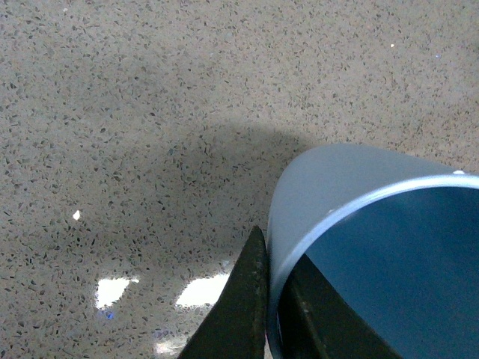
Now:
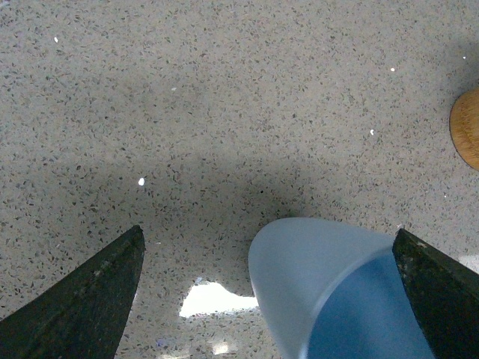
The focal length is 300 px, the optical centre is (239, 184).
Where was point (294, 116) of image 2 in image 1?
[334, 95]
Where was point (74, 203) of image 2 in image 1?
[96, 169]
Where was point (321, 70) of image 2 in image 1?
[365, 49]
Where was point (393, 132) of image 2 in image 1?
[433, 122]
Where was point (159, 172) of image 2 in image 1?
[190, 143]
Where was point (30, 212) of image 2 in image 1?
[47, 175]
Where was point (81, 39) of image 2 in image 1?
out of view
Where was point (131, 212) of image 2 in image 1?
[157, 183]
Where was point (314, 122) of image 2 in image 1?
[355, 104]
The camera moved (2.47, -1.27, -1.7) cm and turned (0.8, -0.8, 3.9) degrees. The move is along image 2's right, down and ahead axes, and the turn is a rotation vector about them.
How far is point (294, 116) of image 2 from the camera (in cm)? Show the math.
In image 1: (334, 95)
Lens distortion: small
Without the rotation = (334, 95) rotated by (-0.8, 0.8, -3.9) degrees = (332, 93)
Shift in x = 332 - 294 = 38 px
Pixels from centre = 332 - 239 = 93 px
Depth = (focal length * move right - pixels from centre * move ahead) / shift = (300 * 2.47 - 93 * (-1.7)) / 38 = (741 - (-158.1)) / 38 = 899.1 / 38 = 23.7 cm
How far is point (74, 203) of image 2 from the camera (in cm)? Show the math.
In image 1: (96, 169)
Lens distortion: small
Without the rotation = (96, 169) rotated by (-0.8, 0.8, -3.9) degrees = (101, 183)
Shift in x = 101 - 74 = 27 px
Pixels from centre = 101 - 239 = -138 px
Depth = (focal length * move right - pixels from centre * move ahead) / shift = (300 * 2.47 - (-138) * (-1.7)) / 27 = (741 - 234.6) / 27 = 506.4 / 27 = 18.8 cm
